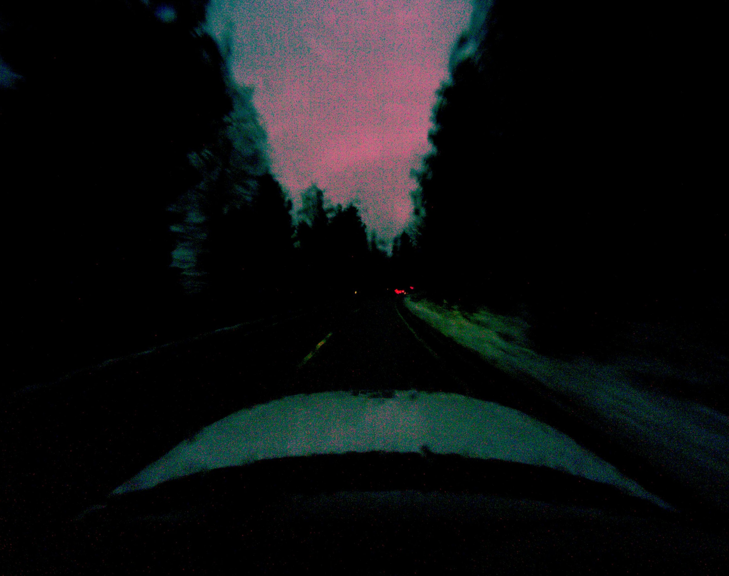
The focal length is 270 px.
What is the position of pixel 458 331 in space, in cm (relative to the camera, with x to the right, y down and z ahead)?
(308, 155, 948)

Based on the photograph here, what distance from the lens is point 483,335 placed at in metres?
8.77

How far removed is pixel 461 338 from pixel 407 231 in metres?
31.6

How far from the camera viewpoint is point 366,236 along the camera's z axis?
78402 mm

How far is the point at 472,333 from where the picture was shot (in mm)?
8822

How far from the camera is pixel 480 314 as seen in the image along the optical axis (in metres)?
11.6

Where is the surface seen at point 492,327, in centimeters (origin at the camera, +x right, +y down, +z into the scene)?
(427, 142, 948)

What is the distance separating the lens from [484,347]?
6.76m

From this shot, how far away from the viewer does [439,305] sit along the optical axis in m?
17.6

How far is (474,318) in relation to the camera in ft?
37.8

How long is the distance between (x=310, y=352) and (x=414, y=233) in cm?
3361

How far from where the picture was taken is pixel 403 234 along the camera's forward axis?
38.7 meters

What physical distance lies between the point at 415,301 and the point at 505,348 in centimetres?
2140

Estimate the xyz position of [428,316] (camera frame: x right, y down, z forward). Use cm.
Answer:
(306, 155, 1421)

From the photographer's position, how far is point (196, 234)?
52.3 ft
